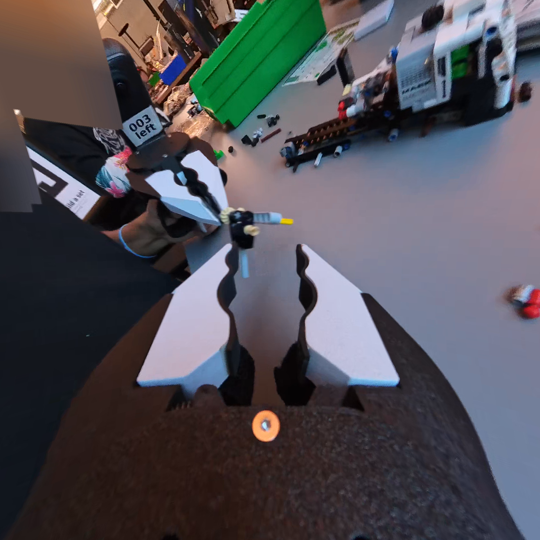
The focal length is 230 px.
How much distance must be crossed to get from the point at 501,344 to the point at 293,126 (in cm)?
36.8

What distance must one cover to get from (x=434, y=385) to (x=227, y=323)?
6.4cm

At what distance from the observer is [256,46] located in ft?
1.424

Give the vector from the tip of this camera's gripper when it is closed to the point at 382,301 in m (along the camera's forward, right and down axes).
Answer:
(0.004, 0.079, 0.037)

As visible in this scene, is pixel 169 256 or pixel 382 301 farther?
pixel 169 256

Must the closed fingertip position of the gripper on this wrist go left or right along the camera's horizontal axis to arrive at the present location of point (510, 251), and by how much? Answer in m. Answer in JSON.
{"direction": "right", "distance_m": 0.138}

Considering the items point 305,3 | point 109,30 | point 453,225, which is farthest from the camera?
point 109,30

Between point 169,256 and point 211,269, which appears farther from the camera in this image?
point 169,256

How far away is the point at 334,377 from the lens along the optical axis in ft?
0.212

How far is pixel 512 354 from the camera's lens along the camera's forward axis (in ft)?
0.362

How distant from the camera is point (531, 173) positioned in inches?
5.56

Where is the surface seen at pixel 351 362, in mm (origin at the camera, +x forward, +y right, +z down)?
(67, 24, 27)

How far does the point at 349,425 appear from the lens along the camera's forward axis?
49 millimetres

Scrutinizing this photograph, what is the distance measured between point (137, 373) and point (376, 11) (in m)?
0.558

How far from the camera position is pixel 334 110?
0.309 m

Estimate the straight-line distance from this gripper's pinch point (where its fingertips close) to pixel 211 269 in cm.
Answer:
5.4

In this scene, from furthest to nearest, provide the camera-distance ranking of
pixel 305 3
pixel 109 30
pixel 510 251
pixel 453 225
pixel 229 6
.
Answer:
pixel 109 30 → pixel 229 6 → pixel 305 3 → pixel 453 225 → pixel 510 251

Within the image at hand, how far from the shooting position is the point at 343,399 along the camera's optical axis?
0.066m

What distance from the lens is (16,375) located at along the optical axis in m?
0.137

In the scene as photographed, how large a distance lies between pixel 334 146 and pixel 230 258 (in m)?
0.216

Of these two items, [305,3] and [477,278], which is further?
[305,3]

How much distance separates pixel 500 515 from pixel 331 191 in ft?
0.775

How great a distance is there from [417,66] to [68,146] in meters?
1.136

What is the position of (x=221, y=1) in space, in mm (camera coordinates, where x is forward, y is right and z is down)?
(903, -193, -1071)

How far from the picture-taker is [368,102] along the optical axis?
21.5 cm

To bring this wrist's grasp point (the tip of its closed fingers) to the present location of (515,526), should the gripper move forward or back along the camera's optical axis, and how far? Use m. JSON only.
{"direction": "back", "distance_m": 0.112}

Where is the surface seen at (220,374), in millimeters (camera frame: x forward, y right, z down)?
(72, -15, 33)
